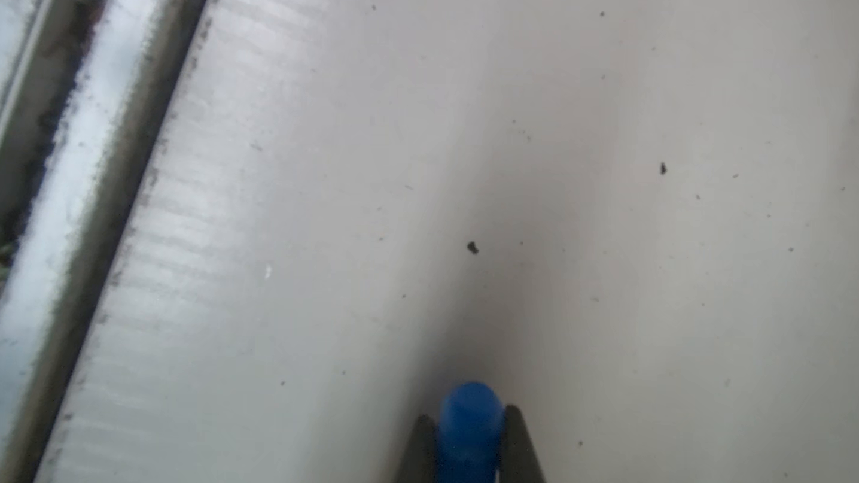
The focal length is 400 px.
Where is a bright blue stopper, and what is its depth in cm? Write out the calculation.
Pixel: (472, 415)
Opposite edges: (437, 441), (498, 449)
Size in pixels = √((498 - 437)² + (449 - 441)²) = 62 px
True size ≈ 1.2 cm
Distance = focal length × true size / size in pixels = 400 × 1.2 / 62 = 7.7 cm
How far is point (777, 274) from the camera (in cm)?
13.0
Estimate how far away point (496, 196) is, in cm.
10.3
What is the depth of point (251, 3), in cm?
8.6
